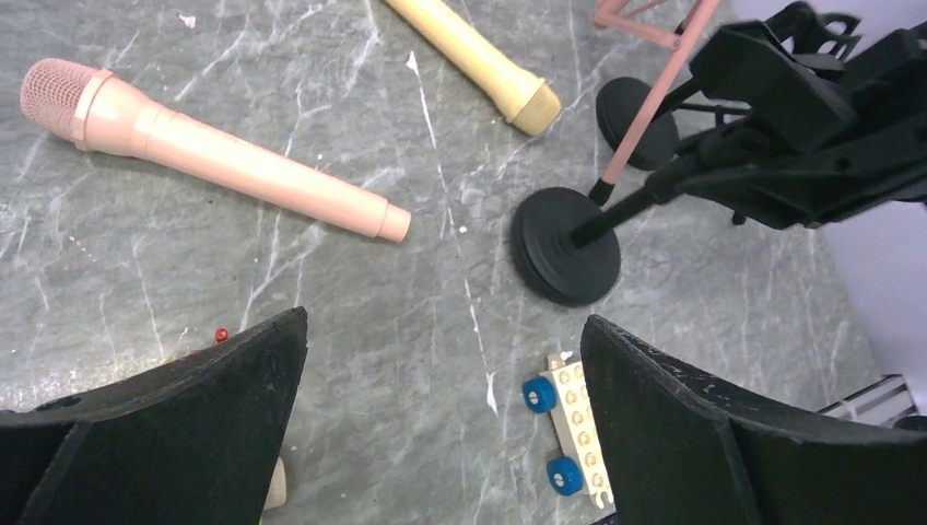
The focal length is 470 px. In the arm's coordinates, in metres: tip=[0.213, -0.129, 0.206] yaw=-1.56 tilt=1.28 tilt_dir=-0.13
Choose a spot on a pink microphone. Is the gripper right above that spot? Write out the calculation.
Pink microphone: pixel (85, 104)
Spot straight below the gripper: (320, 384)
Error right in the image ≈ -0.155 m
Error up in the image ≈ 0.136 m
Image right, in the arm's axes = (cos(yaw), sin(yaw)) = (cos(-1.56), sin(-1.56)) = (0.011, -1.000)
Image up, in the arm's axes = (-sin(yaw), cos(yaw)) = (1.000, 0.011)
Move = error right × image right + error up × image up = -0.155 × (0.011, -1.000) + 0.136 × (1.000, 0.011) = (0.134, 0.156) m
New position = tip + move = (0.213, -0.129) + (0.134, 0.156) = (0.347, 0.027) m
Length of the move = √(0.134² + 0.156²) = 0.206 m
Lined up (within 0.02 m)? 0.206 ≥ 0.02, so no
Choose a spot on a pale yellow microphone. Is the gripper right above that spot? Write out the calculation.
Pale yellow microphone: pixel (519, 92)
Spot straight below the gripper: (320, 384)
Error right in the image ≈ 0.136 m
Error up in the image ≈ 0.261 m
Image right, in the arm's axes = (cos(yaw), sin(yaw)) = (cos(-1.56), sin(-1.56)) = (0.011, -1.000)
Image up, in the arm's axes = (-sin(yaw), cos(yaw)) = (1.000, 0.011)
Move = error right × image right + error up × image up = 0.136 × (0.011, -1.000) + 0.261 × (1.000, 0.011) = (0.262, -0.133) m
New position = tip + move = (0.213, -0.129) + (0.262, -0.133) = (0.475, -0.262) m
Length of the move = √(0.262² + (-0.133)²) = 0.294 m
Lined up (within 0.02 m)? 0.294 ≥ 0.02, so no
